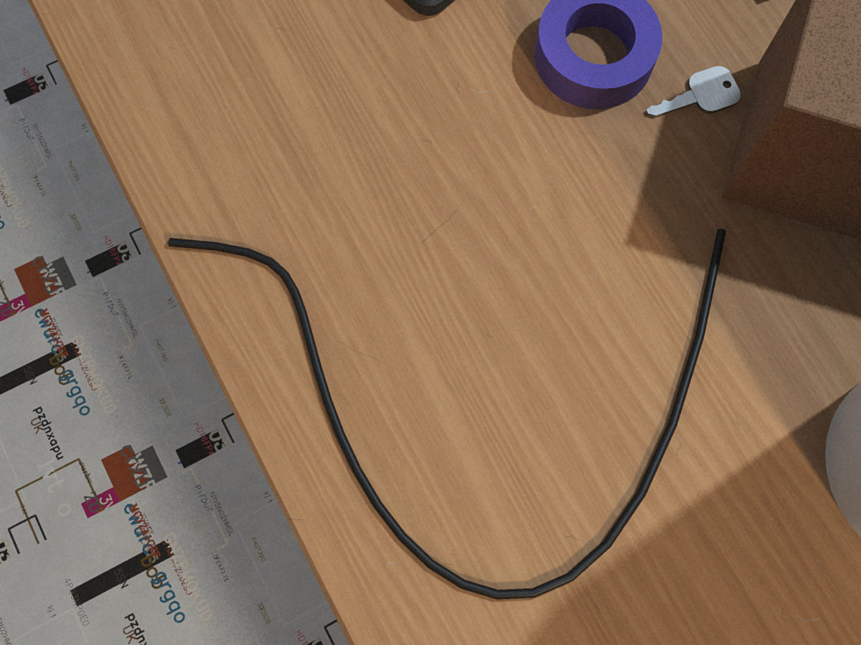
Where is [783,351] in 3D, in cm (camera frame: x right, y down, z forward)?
(15.2, 1.3, 45.8)

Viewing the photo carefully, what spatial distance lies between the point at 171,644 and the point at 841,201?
0.79 metres

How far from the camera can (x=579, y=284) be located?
0.47 m

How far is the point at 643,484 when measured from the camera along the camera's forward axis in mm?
437

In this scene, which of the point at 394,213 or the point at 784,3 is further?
the point at 784,3

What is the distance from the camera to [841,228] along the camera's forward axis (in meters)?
0.47

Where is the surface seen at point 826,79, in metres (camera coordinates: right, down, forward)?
(0.150, -0.092, 0.401)

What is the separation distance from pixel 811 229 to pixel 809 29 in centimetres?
10.1

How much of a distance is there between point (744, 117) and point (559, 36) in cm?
9.3

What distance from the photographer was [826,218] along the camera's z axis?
18.32 inches

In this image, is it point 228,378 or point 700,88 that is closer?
point 228,378

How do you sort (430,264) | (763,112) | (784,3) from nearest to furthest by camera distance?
(763,112), (430,264), (784,3)

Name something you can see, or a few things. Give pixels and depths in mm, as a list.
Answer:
- key [703, 93]: 492 mm

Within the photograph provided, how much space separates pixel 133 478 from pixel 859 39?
0.84 m

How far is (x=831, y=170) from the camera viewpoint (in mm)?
429

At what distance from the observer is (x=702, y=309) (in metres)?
0.46

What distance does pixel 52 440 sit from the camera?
1.07 m

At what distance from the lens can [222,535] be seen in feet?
3.42
